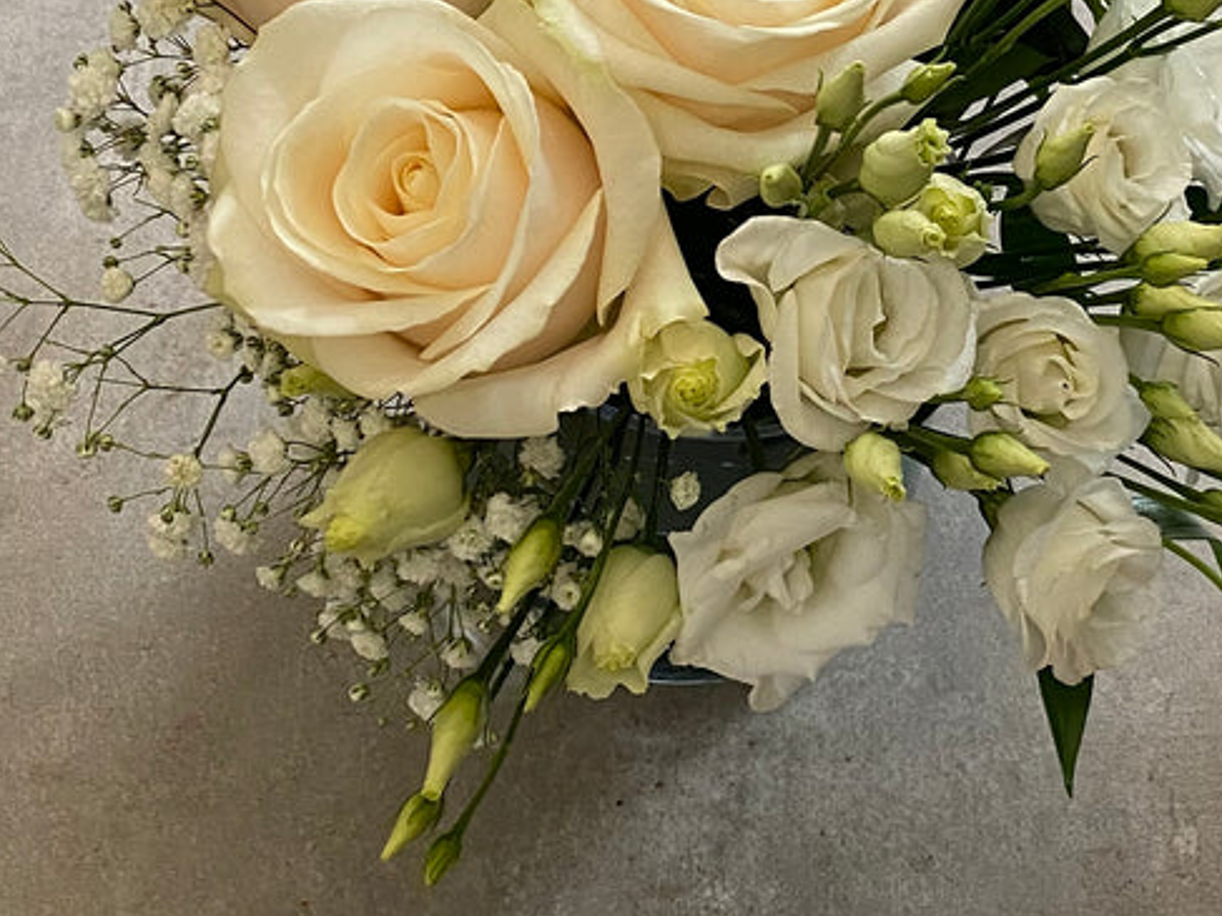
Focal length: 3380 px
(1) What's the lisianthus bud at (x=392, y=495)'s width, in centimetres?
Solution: I'd say 2.3 centimetres.
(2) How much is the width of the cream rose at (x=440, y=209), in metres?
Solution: Approximately 0.090 metres.
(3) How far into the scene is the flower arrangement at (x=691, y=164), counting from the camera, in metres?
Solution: Maybe 0.645 metres.
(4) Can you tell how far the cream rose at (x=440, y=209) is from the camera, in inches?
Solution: The depth is 24.4 inches.
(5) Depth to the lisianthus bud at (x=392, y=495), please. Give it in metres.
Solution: I'd say 0.648 metres.
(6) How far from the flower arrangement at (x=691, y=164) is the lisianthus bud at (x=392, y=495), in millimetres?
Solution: Around 86 millimetres.
